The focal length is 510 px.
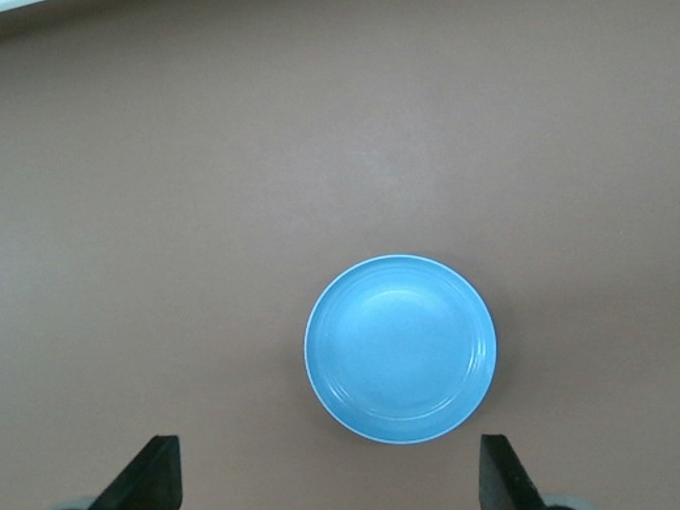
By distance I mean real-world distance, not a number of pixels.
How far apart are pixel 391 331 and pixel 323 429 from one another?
13.2cm

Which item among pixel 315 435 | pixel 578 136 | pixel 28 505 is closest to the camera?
pixel 578 136

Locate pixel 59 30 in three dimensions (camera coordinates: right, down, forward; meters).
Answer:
(-0.309, -0.247, 0.571)

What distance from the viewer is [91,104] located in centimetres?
57.0

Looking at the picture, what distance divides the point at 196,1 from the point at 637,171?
1.647ft

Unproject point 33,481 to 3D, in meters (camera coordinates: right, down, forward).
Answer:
(-0.350, 0.259, 0.595)

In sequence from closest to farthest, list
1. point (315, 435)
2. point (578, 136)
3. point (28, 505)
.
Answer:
point (578, 136) → point (315, 435) → point (28, 505)

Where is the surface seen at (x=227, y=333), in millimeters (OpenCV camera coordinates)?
(-122, 86, 564)

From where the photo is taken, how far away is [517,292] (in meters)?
0.529

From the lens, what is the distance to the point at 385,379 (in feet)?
1.777

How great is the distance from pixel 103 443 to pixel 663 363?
62.0 centimetres

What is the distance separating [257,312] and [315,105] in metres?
0.230

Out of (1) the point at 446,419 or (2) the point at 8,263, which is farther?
(2) the point at 8,263

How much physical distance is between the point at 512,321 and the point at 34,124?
56.7 centimetres

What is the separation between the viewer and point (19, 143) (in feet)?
1.903

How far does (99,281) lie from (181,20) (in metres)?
0.301

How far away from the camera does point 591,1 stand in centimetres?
51.0

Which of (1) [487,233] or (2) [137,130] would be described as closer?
(1) [487,233]

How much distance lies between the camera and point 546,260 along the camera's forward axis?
52.5 cm

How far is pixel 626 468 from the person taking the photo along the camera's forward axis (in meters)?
0.525

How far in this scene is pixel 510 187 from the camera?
1.726 feet

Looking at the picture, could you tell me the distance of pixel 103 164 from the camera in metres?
0.571

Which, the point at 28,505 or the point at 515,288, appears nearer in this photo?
the point at 515,288
